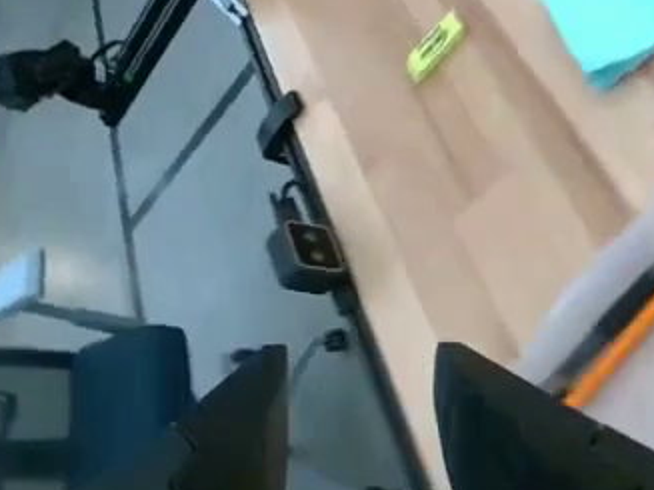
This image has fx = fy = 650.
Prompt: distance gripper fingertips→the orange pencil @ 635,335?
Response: About 0.256 m.

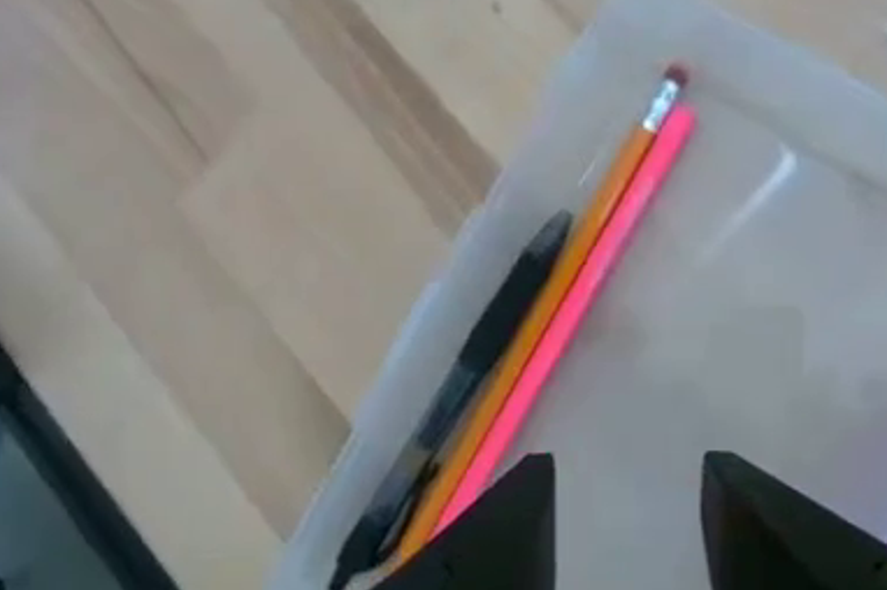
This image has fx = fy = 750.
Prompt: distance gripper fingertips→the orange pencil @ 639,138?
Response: About 0.137 m.

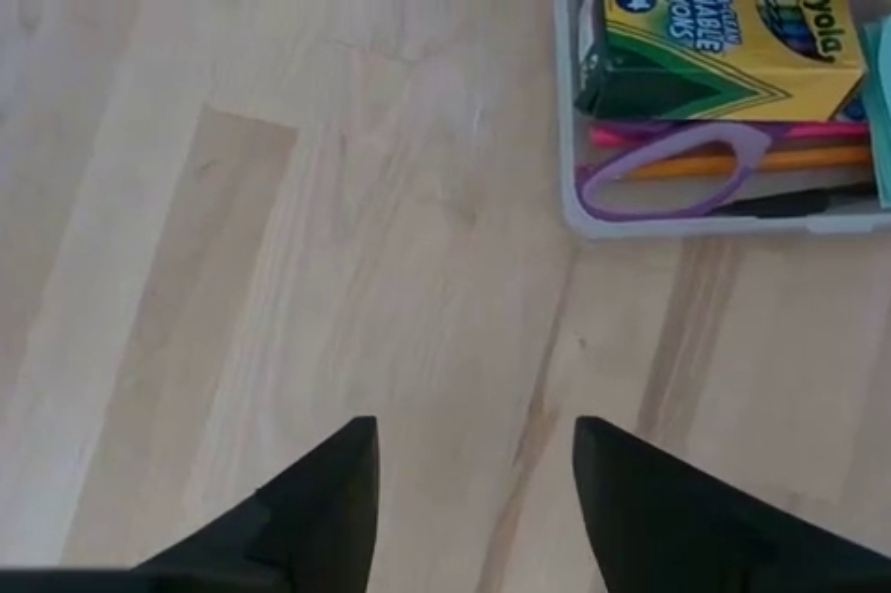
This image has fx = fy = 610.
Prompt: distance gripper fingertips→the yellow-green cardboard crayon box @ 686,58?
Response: About 0.196 m.

